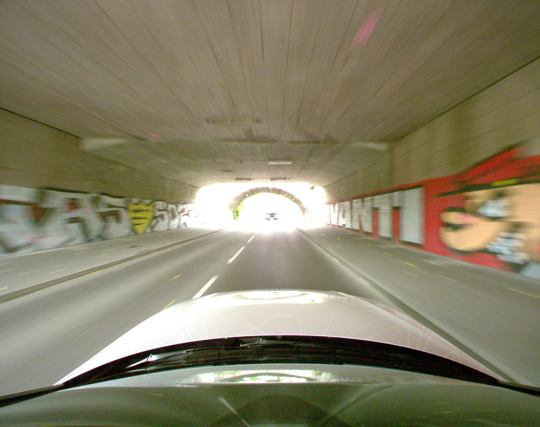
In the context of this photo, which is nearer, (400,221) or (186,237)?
(400,221)

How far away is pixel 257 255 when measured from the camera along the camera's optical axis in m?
7.52

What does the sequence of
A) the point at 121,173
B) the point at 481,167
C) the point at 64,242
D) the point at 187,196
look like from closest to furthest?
the point at 481,167, the point at 64,242, the point at 121,173, the point at 187,196

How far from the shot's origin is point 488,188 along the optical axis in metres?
5.20

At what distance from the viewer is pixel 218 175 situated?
18061 mm

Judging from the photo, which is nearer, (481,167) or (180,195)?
(481,167)

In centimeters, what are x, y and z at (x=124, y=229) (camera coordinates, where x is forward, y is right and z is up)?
(1136, -842, -96)

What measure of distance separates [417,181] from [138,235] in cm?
1502

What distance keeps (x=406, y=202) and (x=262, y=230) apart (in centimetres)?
1178

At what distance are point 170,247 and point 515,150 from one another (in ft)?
38.6

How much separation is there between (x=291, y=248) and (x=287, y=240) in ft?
7.32

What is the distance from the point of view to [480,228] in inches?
214

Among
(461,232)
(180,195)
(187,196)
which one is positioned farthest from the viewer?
(187,196)

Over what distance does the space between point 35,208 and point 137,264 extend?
4.66 metres

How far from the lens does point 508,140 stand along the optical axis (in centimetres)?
478

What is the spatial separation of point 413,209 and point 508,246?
3.45 meters

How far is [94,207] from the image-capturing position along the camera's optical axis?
9.49 metres

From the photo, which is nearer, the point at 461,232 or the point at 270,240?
the point at 461,232

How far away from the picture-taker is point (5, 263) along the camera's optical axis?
5602mm

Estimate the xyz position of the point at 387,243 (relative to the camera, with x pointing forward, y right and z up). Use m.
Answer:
(9.31, 5.24, -1.41)

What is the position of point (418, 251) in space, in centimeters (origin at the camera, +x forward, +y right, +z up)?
(740, 531, -140)

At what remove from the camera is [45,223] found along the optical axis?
24.5 ft

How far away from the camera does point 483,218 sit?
5336mm
